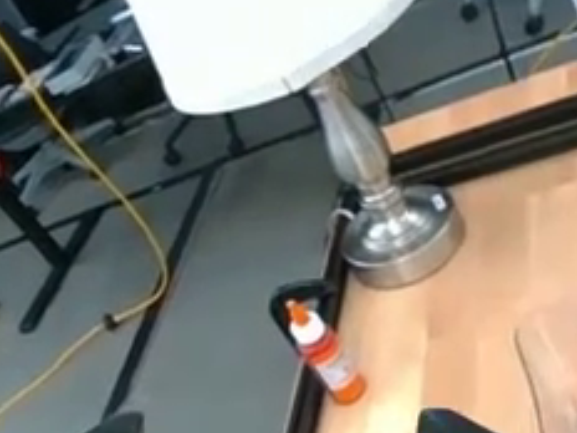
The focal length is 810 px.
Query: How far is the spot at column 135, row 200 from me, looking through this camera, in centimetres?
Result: It's about 372.3 cm away.
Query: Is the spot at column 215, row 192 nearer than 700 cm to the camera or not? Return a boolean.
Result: true
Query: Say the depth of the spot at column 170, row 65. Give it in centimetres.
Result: That's 68.9 cm.
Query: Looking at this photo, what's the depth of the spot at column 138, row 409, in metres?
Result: It's roughly 2.470 m from the lens.
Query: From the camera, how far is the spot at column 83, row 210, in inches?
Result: 156.1 in, roughly.
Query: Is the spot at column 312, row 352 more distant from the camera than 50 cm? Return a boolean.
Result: true
